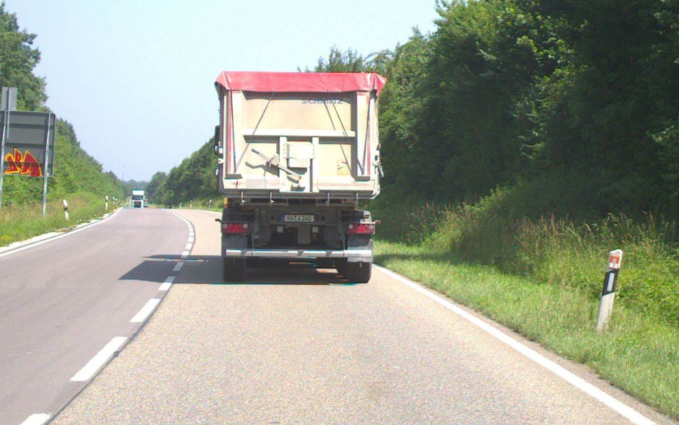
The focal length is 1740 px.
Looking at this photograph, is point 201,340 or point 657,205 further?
point 657,205

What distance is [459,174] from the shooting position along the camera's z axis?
204ft

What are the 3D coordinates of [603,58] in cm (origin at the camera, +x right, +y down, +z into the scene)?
(546, -318, 3609)

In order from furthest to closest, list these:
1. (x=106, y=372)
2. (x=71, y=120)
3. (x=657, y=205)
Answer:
(x=71, y=120) → (x=657, y=205) → (x=106, y=372)

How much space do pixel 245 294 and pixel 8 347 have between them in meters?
8.47

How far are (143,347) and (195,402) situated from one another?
4.21 meters

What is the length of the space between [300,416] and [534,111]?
109 feet

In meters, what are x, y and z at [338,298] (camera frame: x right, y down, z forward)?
(-0.01, 1.18, 24.27)

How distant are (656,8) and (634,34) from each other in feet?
10.1

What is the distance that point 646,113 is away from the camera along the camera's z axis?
111 ft

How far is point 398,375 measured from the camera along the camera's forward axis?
1427 centimetres

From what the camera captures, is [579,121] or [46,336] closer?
[46,336]

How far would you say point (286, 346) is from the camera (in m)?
16.9

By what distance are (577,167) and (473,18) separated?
9.21 metres

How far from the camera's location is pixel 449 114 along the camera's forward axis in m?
60.0

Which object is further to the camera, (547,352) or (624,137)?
(624,137)

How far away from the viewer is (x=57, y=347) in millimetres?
16405

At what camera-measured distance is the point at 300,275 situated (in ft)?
98.1

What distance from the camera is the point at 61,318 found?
19.7 m

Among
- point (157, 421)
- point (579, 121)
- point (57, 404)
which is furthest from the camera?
point (579, 121)

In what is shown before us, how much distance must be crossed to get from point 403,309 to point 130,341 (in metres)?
5.73

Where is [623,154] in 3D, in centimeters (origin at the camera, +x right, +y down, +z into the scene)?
(614, -124, 3770)

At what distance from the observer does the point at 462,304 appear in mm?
23071
